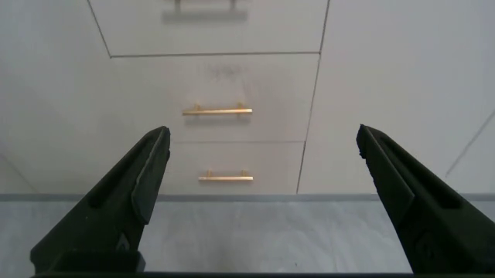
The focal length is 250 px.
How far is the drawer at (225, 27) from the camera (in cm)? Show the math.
Actual size: about 36.4 cm
Edges: (100, 27), (322, 27)
Size in pixels = 322 - 100 = 222 px
Distance = focal length * actual size / size in pixels = 250 * 36.4 / 222 = 41.0 cm
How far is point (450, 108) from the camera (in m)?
0.519
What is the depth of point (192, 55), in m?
0.445
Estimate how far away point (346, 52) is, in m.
0.437
